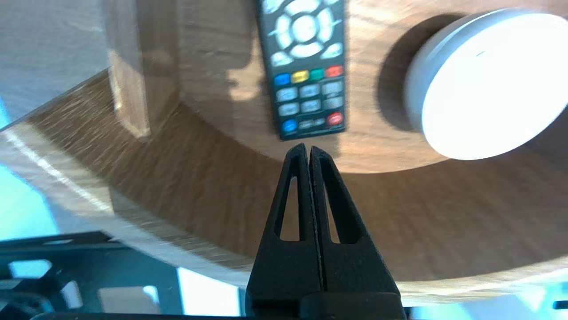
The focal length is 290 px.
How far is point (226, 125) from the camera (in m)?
0.21
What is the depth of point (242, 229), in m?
0.15
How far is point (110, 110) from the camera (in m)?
0.13
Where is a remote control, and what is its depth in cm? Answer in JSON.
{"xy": [300, 23], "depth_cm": 15.7}
